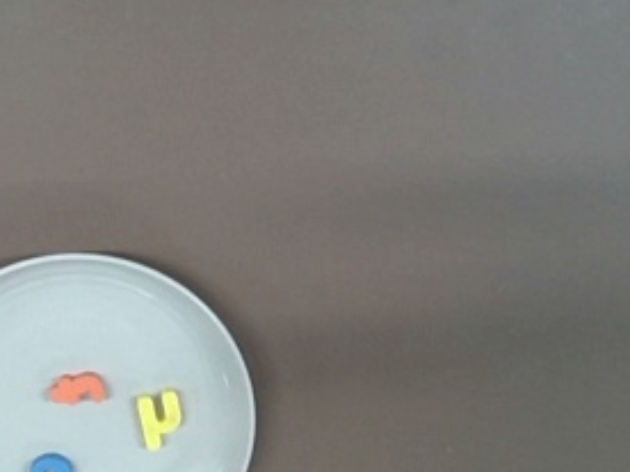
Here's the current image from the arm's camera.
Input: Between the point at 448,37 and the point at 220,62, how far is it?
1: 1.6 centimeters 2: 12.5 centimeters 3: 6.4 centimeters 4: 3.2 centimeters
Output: 2
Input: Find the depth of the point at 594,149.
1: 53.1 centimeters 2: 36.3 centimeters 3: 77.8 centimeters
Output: 1
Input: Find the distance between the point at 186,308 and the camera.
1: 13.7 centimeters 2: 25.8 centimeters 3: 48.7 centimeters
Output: 3
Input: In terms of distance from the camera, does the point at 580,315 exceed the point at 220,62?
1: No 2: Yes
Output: 2
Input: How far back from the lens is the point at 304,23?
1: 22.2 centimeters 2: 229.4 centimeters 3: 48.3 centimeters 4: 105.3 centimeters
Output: 3
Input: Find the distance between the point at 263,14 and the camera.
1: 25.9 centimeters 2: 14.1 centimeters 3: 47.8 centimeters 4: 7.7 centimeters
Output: 3
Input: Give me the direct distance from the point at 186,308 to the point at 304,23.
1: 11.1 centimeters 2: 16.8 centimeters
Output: 2
